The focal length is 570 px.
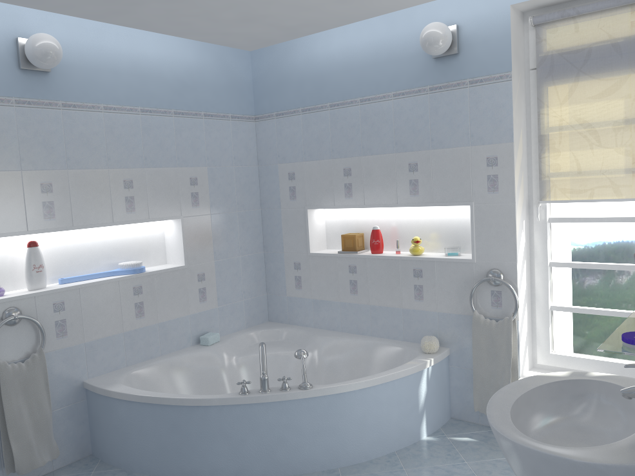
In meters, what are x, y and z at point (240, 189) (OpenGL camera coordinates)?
(-0.57, 0.36, -4.25)

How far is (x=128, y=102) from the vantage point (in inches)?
139

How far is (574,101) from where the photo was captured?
308 centimetres

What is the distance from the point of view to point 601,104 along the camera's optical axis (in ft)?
9.84

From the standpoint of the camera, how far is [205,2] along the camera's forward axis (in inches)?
108

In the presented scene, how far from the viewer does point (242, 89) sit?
13.9ft

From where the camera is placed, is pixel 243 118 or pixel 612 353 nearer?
pixel 612 353

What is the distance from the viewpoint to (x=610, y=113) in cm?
298

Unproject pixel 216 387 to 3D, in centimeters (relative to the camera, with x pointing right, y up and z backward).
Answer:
(-66, -98, -375)

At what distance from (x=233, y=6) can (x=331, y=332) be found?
2.27 meters

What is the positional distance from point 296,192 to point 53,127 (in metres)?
1.68

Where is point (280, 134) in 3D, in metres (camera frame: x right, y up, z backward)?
(-0.28, 0.76, -4.21)

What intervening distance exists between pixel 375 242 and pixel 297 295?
2.62ft

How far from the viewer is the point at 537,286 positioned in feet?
10.9

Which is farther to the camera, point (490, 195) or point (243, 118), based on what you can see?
point (243, 118)

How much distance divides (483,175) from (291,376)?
72.6 inches

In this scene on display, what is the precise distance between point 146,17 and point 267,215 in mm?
1828

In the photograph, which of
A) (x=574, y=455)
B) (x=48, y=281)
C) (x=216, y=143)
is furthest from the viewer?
(x=216, y=143)

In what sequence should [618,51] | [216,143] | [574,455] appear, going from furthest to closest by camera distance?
[216,143] > [618,51] > [574,455]

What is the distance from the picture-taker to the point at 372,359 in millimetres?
3756

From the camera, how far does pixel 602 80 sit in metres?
2.98

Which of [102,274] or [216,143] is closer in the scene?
[102,274]

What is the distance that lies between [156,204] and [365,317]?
1.58m
